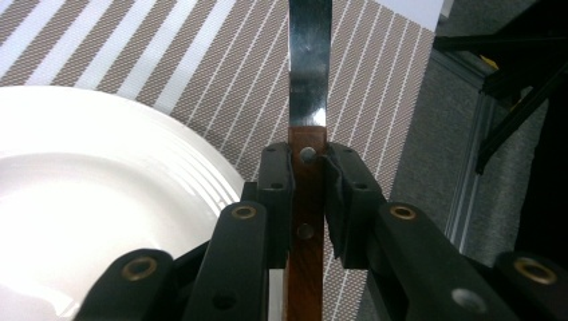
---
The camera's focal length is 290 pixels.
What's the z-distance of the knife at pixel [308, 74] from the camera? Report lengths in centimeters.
9.7
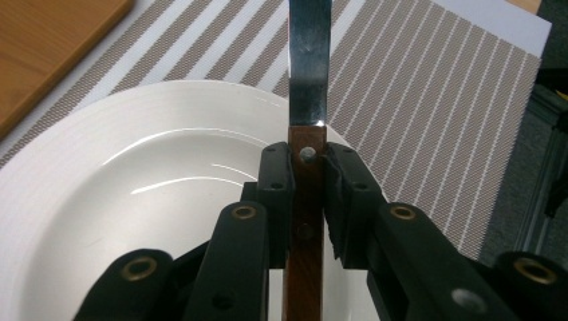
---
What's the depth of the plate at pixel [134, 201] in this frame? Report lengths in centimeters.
16.4
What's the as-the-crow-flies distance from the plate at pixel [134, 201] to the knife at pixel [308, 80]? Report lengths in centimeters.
12.5
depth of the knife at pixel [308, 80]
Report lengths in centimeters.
9.7
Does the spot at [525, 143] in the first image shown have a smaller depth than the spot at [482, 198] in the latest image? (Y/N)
N
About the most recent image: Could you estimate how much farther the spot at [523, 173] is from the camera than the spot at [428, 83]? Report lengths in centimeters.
75.0
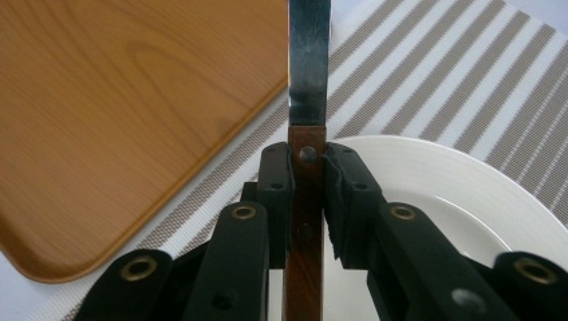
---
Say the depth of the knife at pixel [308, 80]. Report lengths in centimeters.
9.6
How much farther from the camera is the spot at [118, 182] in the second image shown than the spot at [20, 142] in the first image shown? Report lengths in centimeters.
2.6
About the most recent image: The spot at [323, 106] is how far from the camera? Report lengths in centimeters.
9.7
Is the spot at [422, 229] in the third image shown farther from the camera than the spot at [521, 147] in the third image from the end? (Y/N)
N
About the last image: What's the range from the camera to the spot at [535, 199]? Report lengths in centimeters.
15.5
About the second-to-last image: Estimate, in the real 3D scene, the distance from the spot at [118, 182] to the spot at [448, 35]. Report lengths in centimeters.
26.7
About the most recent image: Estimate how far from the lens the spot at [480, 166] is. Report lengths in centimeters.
16.2
